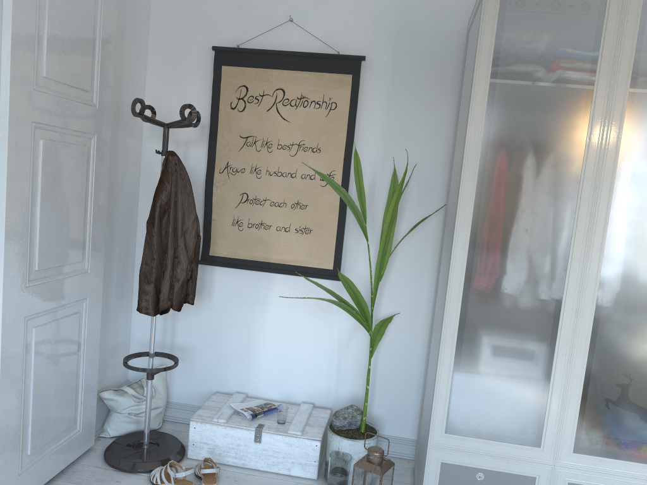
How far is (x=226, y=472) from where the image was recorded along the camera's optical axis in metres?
2.61

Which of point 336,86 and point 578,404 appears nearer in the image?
point 578,404

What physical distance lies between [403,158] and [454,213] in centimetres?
68

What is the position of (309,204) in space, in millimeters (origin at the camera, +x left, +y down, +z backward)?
(73, -247, -2887)

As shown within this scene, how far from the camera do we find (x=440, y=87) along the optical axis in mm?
2766

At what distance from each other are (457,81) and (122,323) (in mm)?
2149

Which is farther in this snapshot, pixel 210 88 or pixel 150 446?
pixel 210 88

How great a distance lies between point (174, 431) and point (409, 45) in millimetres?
2329

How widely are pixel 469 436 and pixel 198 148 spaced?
9.89 feet

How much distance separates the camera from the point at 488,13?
6.58ft

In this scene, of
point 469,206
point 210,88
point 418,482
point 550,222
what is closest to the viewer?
point 469,206

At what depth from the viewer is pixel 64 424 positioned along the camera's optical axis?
243 cm

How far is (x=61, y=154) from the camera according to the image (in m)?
2.19

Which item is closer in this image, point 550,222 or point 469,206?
point 469,206

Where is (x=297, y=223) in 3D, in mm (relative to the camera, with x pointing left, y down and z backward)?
(133, -150, -2907)

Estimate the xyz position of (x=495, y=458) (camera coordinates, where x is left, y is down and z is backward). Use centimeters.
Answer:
(-66, 79, -216)

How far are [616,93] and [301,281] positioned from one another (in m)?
1.68

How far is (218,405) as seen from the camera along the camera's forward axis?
9.42 feet

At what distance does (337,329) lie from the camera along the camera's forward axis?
9.72 feet

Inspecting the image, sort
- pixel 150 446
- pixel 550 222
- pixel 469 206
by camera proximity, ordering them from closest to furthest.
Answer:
pixel 469 206 → pixel 150 446 → pixel 550 222

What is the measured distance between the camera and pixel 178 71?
2950 millimetres

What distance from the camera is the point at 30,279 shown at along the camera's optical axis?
6.91ft

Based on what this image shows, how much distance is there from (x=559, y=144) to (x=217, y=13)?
9.62 feet
